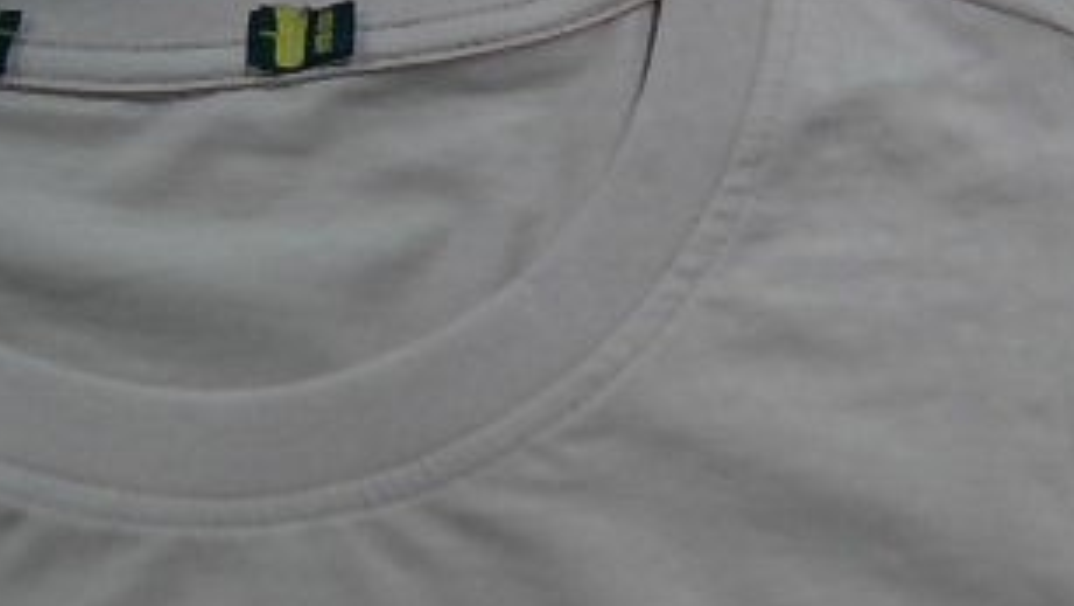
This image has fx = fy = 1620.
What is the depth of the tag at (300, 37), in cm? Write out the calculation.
Physical size: about 1.6 cm
Edges: (248, 40), (350, 35)
Size in the image = sqrt((350 - 248)^2 + (40 - 35)^2) = 102 px
Depth = focal length * physical size / size in the image = 1620 * 1.6 / 102 = 25.4 cm
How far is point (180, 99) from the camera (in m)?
0.256
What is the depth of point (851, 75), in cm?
24.8
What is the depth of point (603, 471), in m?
0.229
